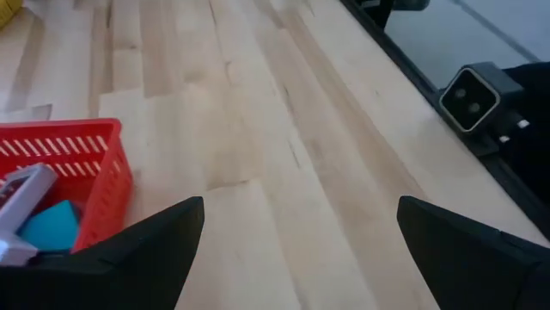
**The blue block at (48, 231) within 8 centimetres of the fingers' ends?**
No.

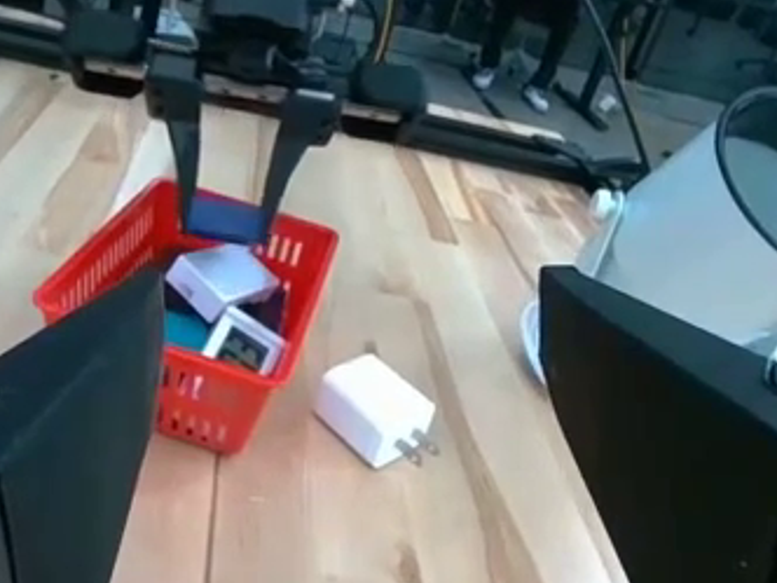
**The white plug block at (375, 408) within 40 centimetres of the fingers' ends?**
Yes.

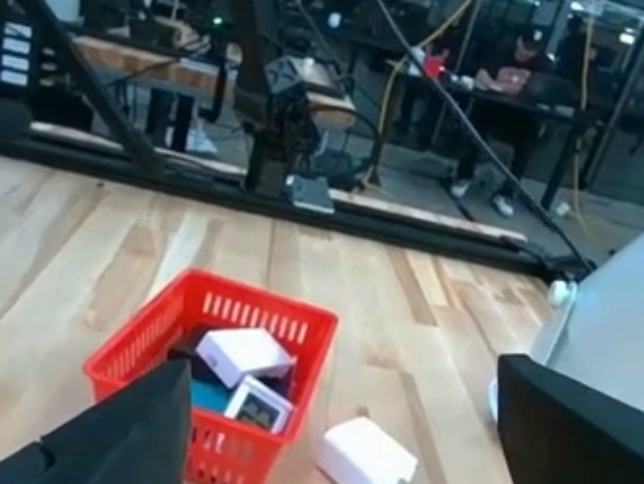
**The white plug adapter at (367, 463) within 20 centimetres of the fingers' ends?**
No.

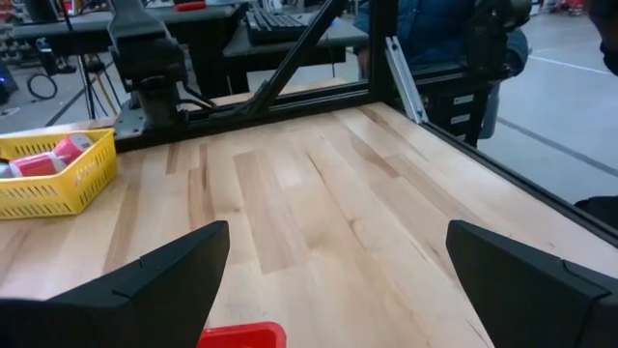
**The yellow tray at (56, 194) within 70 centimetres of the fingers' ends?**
Yes.

